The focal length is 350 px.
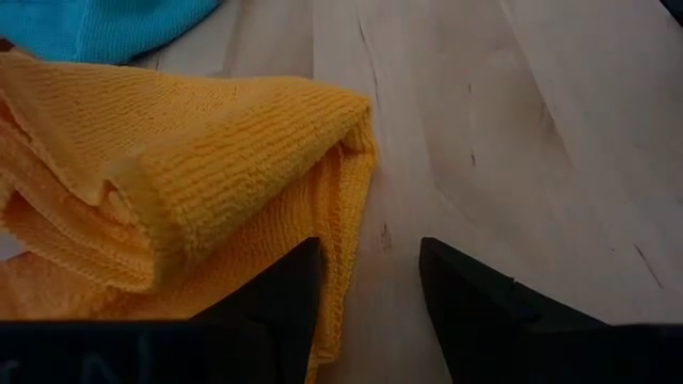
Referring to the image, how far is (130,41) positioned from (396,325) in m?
0.216

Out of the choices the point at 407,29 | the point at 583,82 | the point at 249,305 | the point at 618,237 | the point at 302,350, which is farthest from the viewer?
the point at 407,29

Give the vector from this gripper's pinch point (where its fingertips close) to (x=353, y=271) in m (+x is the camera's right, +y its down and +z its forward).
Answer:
(-0.007, 0.007, 0.008)

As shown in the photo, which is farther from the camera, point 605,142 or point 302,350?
point 605,142

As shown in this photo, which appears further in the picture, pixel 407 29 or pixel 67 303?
pixel 407 29

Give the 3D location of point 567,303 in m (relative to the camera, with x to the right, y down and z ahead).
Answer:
(0.065, 0.032, 0.100)

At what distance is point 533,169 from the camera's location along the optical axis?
0.123 meters

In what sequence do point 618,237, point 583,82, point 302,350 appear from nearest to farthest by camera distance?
point 302,350 < point 618,237 < point 583,82

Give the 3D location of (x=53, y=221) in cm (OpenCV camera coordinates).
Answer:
(-8.2, 0.7, 9.7)

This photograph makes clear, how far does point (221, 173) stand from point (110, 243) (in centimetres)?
4.1

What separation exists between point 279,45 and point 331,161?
9.5 centimetres

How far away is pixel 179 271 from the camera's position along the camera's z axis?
0.276ft

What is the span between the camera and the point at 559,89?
0.449 feet

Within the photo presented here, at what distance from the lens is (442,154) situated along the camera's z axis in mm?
133

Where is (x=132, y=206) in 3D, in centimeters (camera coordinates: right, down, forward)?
(-4.6, 0.2, 7.4)

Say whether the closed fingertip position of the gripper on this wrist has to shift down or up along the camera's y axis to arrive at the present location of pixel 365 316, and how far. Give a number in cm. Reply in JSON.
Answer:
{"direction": "down", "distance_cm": 1.9}

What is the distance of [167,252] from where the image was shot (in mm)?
79

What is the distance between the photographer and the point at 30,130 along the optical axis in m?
0.093

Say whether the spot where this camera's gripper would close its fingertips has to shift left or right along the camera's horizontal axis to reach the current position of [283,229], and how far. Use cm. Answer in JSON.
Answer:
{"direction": "left", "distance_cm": 3.1}

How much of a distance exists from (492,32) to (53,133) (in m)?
0.174

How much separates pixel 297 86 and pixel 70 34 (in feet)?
0.589

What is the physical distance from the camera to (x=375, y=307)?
11.0cm

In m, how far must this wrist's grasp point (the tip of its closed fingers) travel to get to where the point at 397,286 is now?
0.013

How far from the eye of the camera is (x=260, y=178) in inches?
3.65

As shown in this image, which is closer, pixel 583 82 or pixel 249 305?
pixel 249 305

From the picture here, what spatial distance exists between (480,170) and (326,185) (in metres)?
0.057

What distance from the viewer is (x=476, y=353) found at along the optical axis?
0.235ft
